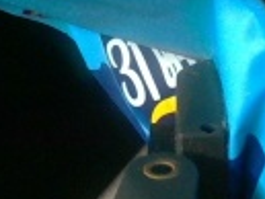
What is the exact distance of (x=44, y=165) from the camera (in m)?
1.170

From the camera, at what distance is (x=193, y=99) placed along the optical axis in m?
0.093

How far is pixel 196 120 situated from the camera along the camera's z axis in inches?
3.33

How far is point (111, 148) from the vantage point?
123.3 centimetres

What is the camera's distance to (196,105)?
0.090 m

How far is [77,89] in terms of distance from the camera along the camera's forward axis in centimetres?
112.6
